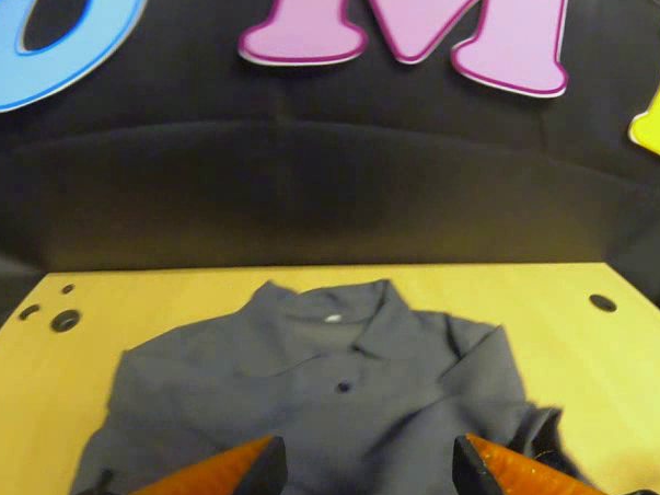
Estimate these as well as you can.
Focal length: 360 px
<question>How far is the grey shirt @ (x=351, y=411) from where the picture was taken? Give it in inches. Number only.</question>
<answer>11.7</answer>
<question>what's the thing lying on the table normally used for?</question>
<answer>wearing on your upper body</answer>
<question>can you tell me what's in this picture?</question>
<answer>a dark grey collared shirt is laid out on a light wooden table, with orange and black gripper fingers at the bottom and big colorful letters on a black backdrop behind it.</answer>
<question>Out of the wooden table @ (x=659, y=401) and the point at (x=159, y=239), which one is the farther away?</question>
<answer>point at (x=159, y=239)</answer>
